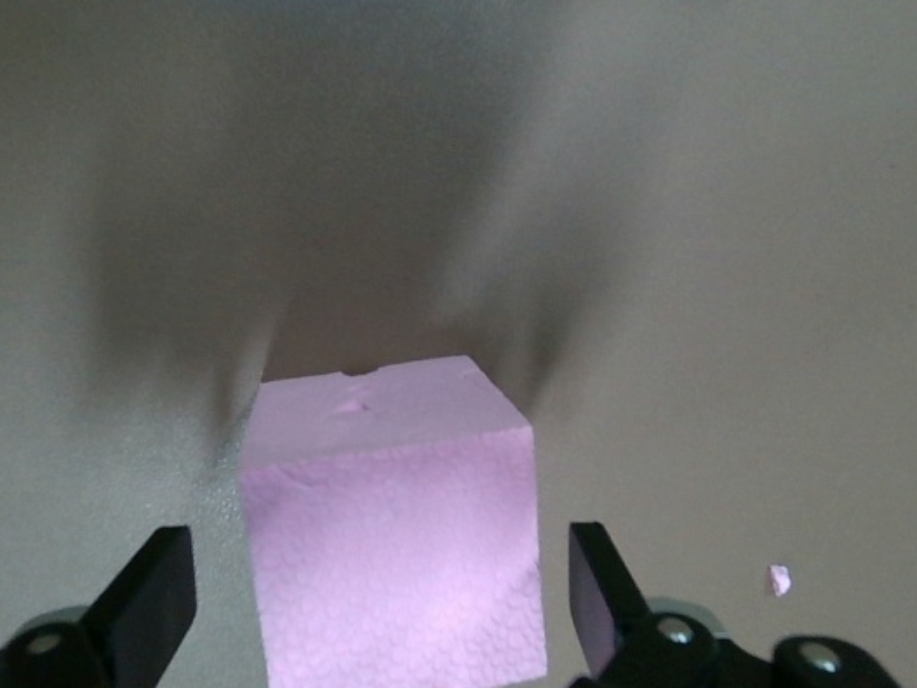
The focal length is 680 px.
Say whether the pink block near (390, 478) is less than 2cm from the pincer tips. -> No
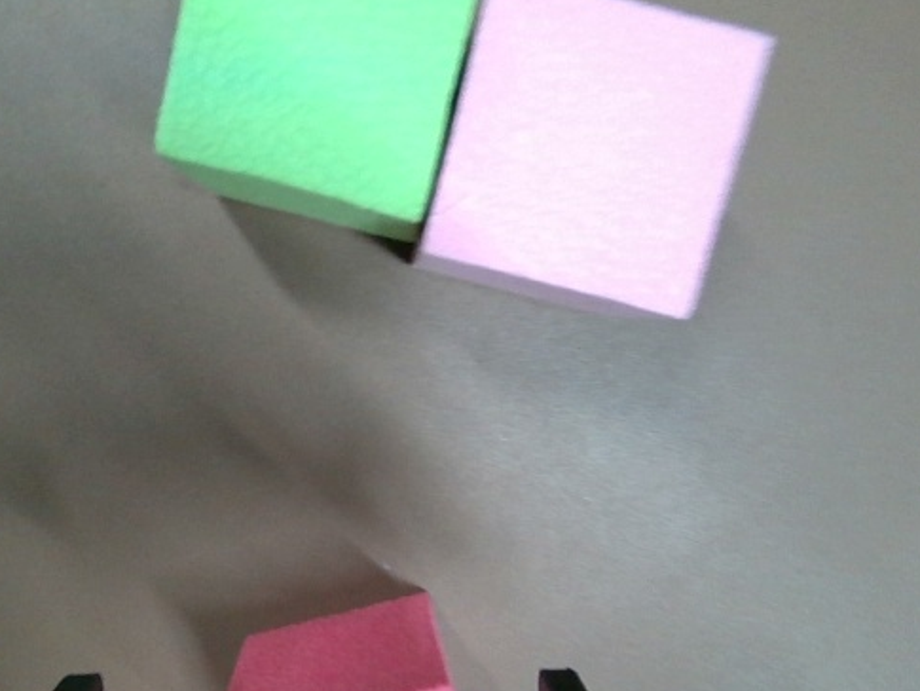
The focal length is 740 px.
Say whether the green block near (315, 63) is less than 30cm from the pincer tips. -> Yes
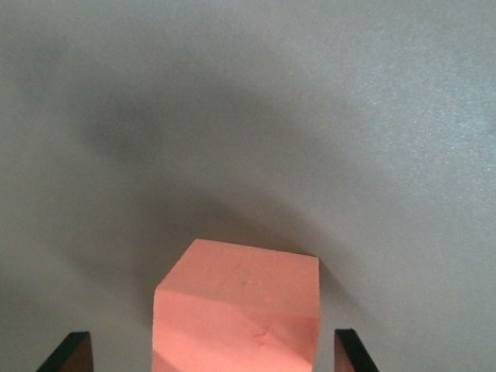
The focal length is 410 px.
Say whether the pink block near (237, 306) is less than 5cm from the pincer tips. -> Yes
